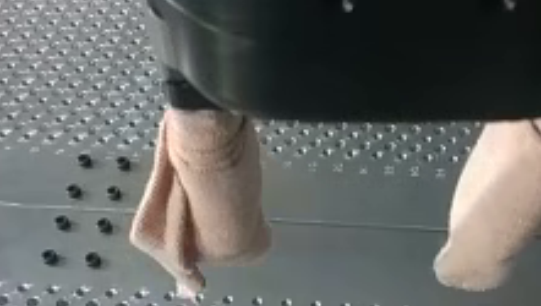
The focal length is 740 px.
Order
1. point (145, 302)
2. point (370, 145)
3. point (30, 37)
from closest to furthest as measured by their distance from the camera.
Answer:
1. point (145, 302)
2. point (370, 145)
3. point (30, 37)

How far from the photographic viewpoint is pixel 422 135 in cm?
59.7

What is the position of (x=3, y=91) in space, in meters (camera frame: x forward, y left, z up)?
(0.649, 0.224, 0.051)

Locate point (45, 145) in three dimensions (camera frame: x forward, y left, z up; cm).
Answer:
(60.5, 17.8, 0.5)

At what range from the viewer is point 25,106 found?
2.087ft

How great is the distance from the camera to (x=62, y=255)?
1.750 ft

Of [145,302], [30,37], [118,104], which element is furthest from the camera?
[30,37]

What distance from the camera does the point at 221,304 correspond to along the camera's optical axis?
500 mm

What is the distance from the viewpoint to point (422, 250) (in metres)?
0.522

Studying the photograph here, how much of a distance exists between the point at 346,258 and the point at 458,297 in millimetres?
82

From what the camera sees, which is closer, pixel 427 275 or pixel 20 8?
pixel 427 275

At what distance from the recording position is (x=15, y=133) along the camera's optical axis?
24.25 inches

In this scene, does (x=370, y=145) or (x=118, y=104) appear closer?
(x=370, y=145)

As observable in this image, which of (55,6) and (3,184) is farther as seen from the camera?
(55,6)

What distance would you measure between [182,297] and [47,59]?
0.282 meters

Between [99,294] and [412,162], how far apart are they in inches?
9.98

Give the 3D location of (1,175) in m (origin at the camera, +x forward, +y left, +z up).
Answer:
(0.587, 0.206, -0.017)

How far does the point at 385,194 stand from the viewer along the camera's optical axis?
558 millimetres

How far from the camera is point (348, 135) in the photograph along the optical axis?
60.0 centimetres

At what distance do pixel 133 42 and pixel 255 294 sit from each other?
29.0 cm

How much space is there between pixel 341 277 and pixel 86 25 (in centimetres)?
35.5

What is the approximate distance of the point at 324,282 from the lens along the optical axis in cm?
50.8

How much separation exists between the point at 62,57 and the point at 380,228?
32.8cm
